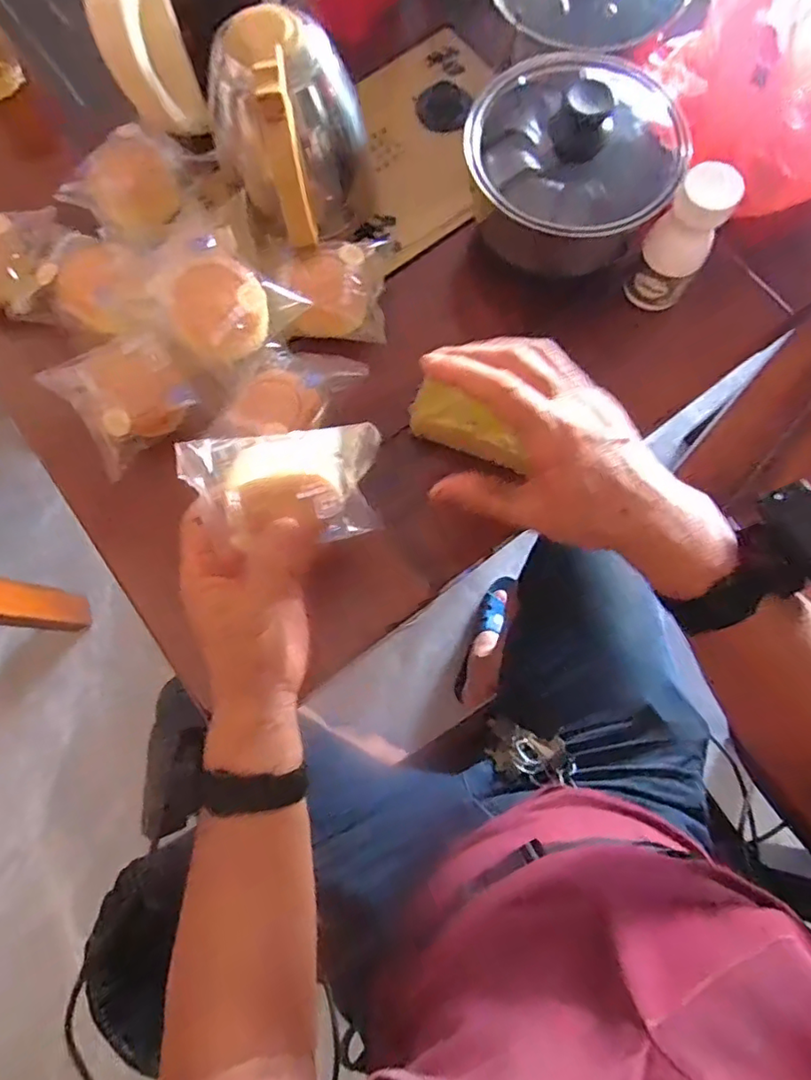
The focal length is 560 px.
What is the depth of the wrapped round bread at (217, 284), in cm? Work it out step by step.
Endpoints: (178, 220), (261, 348)
Actual span ≈ 11.8 cm
Span in the image = sqrt((261 - 178)^2 + (348 - 220)^2) = 153 px
Distance from the camera = focal length * actual span / span in the image = 560 * 11.8 / 153 = 43.2 cm
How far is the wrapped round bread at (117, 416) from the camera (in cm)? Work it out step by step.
Endpoints: (39, 373), (119, 479)
Actual span ≈ 10.6 cm
Span in the image = sqrt((119 - 39)^2 + (479 - 373)^2) = 133 px
Distance from the camera = focal length * actual span / span in the image = 560 * 10.6 / 133 = 44.6 cm
